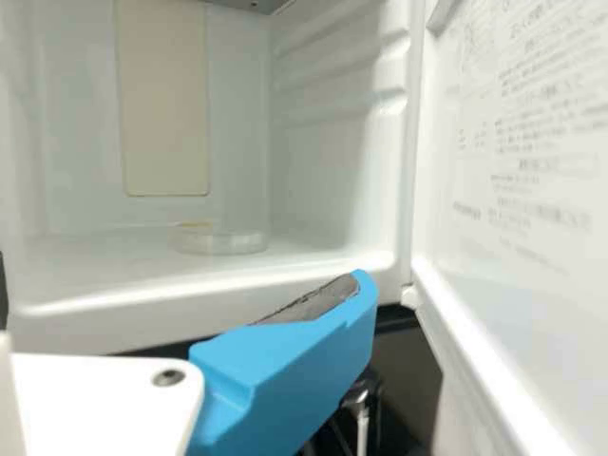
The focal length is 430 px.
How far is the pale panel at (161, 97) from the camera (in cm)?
46.9
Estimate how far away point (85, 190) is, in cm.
46.9
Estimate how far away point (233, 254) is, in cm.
37.5
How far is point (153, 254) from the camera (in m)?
0.368
